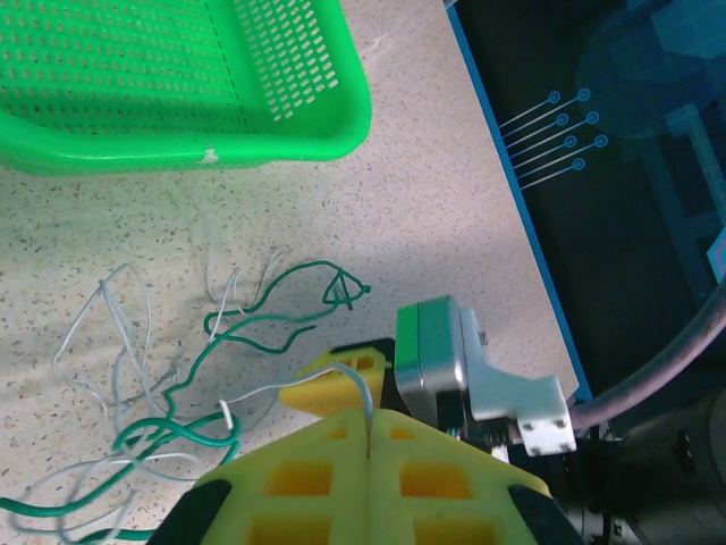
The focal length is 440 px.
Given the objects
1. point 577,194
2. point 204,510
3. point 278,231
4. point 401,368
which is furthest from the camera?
point 577,194

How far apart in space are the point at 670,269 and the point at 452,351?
607 millimetres

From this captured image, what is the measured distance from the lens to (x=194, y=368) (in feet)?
0.94

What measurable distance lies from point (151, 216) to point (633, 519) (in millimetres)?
306

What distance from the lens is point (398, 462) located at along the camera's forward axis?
0.228ft

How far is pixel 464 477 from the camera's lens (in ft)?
0.22

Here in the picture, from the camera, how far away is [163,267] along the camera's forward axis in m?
0.29

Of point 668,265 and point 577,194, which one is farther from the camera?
point 577,194

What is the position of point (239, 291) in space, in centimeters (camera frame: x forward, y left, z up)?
(32.5, 9.1, -1.4)

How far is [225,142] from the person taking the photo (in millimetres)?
232

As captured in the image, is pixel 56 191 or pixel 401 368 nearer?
pixel 401 368

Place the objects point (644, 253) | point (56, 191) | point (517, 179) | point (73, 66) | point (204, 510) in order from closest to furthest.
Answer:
point (204, 510), point (56, 191), point (73, 66), point (644, 253), point (517, 179)

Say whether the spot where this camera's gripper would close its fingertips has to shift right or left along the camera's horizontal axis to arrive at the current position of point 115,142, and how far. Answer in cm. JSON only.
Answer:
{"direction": "left", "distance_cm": 11.2}

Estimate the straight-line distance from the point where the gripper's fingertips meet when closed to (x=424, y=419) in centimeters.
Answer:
6.4

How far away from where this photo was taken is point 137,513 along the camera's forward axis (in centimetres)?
24.5

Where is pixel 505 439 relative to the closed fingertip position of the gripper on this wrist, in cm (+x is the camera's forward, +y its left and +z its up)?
(5.6, -4.7, -2.3)

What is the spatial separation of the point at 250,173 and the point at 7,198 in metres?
0.16

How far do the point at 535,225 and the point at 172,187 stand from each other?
1.926 feet

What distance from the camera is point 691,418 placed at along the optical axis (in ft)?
0.48

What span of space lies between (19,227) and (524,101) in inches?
27.18

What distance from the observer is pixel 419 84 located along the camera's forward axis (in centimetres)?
58.3

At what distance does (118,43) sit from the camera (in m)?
0.31

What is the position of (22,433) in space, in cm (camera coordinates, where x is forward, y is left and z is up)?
(22.1, 17.2, -8.1)

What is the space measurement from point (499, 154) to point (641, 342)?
35.2 centimetres

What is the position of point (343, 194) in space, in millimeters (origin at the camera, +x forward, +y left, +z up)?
(426, 19, 74)

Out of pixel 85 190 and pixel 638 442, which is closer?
pixel 638 442

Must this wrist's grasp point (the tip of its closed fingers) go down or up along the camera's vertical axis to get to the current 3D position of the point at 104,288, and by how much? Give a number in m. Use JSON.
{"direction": "up", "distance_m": 0.024}
